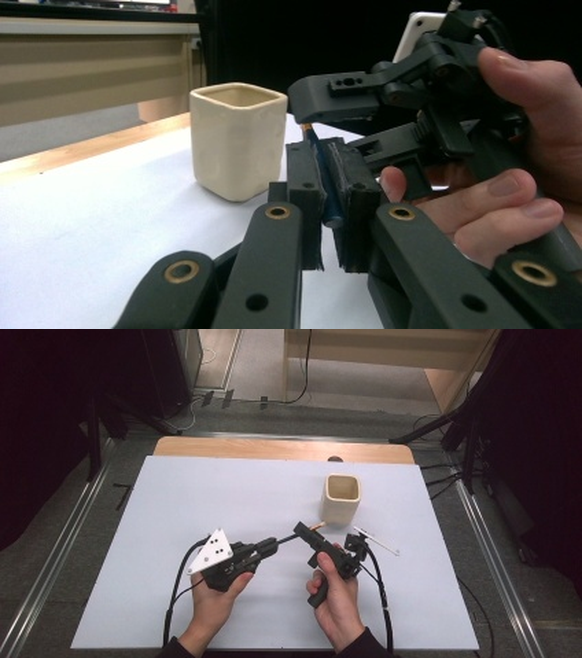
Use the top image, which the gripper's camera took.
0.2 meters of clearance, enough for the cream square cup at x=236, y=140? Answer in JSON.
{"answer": true}
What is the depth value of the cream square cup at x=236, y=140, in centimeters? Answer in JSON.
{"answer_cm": 28.2}
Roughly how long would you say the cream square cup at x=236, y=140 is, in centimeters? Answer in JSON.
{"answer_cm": 13.7}
